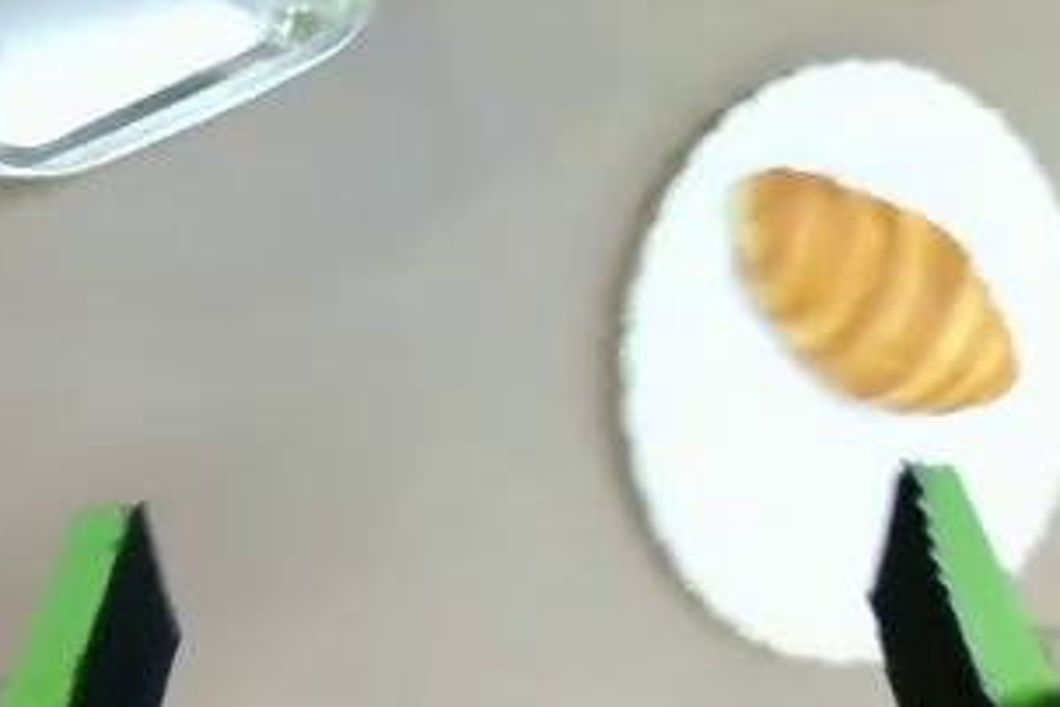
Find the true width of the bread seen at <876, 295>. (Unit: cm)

6.9

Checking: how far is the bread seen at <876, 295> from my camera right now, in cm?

41.4

